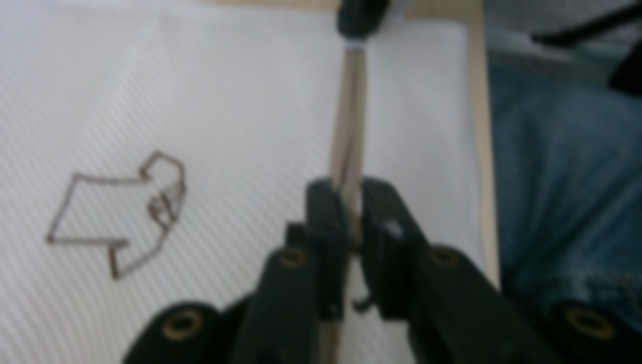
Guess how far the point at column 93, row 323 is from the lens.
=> Approx. 0.137 meters.
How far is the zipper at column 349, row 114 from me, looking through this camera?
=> Approx. 0.183 meters.
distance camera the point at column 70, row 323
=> Approx. 0.136 meters.
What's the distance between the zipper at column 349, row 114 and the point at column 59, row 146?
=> Approx. 0.157 meters.
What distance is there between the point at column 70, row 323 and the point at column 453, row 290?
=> Approx. 0.155 meters.
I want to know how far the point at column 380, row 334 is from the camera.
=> Approx. 0.106 meters.
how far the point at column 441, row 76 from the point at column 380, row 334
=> Approx. 0.148 meters.
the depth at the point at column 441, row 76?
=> Approx. 0.191 meters.
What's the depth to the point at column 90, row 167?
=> Approx. 0.169 meters.
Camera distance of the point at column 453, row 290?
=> Approx. 0.060 meters.
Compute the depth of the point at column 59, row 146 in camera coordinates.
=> Approx. 0.174 meters.
